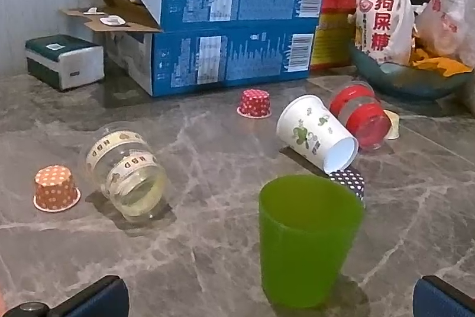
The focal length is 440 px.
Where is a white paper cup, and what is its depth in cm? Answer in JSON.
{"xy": [307, 125], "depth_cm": 49.5}
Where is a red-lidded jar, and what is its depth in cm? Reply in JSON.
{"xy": [356, 107], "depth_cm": 55.9}
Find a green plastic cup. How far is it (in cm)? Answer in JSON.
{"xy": [294, 211], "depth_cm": 32.1}
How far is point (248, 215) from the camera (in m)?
0.420
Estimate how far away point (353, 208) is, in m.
0.309
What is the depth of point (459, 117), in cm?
73.4
